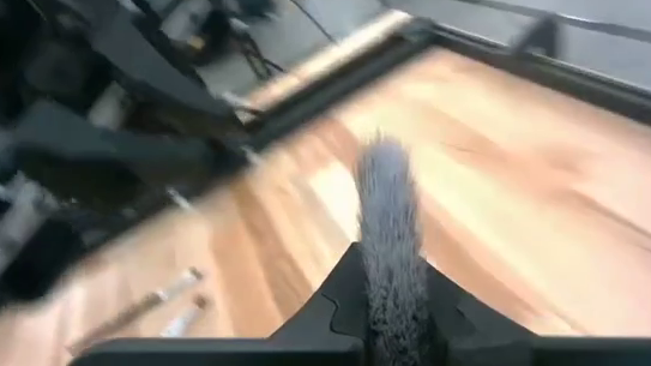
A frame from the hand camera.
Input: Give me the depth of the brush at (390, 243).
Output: 8.0 cm, roughly.
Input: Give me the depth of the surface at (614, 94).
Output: 34.3 cm, roughly.
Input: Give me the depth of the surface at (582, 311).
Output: 24.5 cm, roughly.
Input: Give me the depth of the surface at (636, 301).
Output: 23.7 cm, roughly.
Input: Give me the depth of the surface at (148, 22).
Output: 19.4 cm, roughly.
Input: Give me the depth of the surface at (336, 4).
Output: 333.4 cm, roughly.
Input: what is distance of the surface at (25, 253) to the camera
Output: Looks like 17.3 cm.
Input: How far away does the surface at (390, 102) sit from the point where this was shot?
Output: The depth is 49.7 cm.
